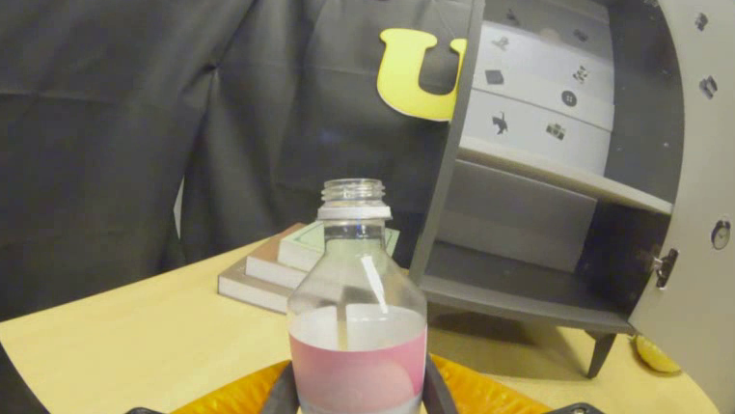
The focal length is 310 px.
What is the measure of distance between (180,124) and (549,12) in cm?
112.1

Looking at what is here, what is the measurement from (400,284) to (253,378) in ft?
0.271

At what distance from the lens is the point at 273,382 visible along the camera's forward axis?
0.111 m

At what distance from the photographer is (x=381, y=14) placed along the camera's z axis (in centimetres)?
81.7

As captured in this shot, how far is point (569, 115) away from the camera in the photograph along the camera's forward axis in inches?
21.97

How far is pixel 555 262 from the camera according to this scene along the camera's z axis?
0.584 m

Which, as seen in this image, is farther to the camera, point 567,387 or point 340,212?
point 567,387

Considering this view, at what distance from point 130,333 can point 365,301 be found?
40.1cm

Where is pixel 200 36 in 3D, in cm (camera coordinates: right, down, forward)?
(-53.2, -62.6, 73.8)

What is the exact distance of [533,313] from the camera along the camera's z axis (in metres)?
0.342

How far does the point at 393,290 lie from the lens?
11.4 centimetres

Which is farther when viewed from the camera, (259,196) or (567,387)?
(259,196)

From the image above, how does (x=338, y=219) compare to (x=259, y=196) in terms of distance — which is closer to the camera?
(x=338, y=219)

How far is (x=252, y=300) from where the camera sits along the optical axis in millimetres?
473

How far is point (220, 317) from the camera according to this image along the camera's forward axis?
0.412 metres

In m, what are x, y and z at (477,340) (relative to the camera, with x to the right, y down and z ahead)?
(0.199, 0.270, 0.481)

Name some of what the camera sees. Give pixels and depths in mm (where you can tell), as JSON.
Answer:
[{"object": "cabinet", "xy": [546, 177]}, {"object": "table", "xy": [150, 341], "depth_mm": 297}, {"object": "bottle", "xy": [357, 341], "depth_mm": 102}]

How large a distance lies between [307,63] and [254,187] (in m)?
0.475
